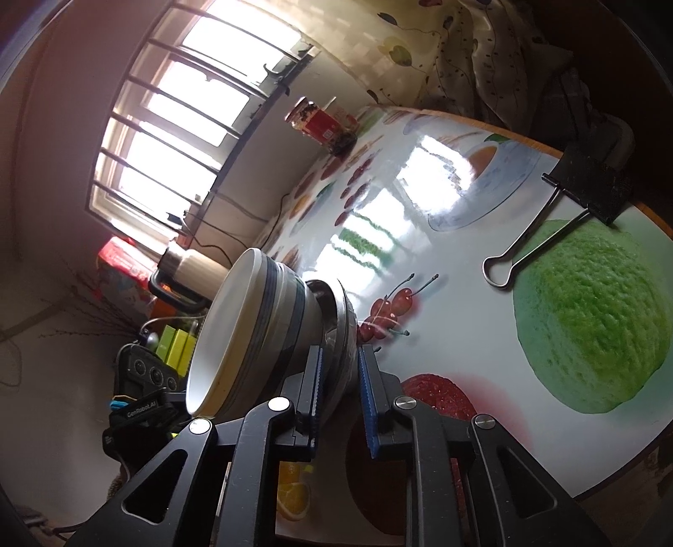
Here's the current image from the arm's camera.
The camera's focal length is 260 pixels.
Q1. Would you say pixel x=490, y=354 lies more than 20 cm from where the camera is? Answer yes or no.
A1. No.

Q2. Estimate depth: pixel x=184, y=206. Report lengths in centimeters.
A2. 78.0

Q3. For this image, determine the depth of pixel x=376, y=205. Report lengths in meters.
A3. 0.248

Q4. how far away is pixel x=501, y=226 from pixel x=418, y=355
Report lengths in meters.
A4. 0.084

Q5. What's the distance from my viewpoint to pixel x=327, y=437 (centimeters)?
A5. 15.0

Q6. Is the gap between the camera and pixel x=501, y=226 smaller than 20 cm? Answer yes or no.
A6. Yes.

